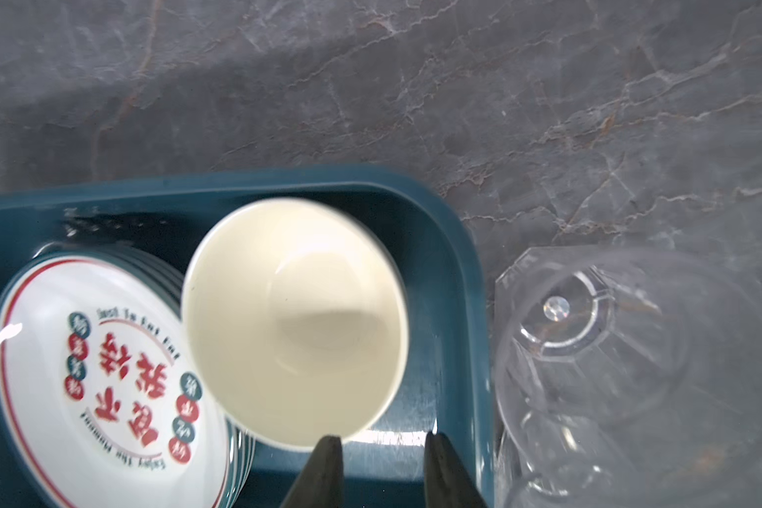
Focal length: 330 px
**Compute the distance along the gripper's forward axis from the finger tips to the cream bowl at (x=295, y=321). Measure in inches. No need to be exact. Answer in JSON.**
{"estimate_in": 4}

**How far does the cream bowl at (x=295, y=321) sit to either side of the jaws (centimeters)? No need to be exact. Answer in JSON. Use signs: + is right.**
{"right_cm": -5}

